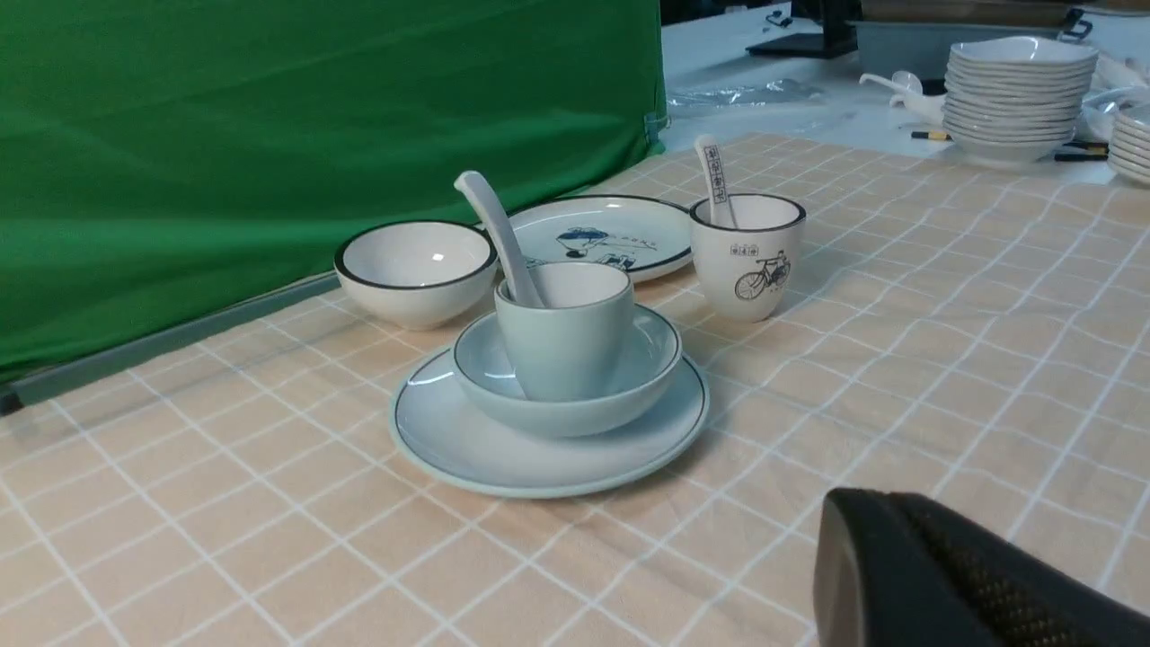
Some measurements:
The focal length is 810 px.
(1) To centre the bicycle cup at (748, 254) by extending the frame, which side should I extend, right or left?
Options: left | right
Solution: right
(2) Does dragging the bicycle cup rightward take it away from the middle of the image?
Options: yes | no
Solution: yes
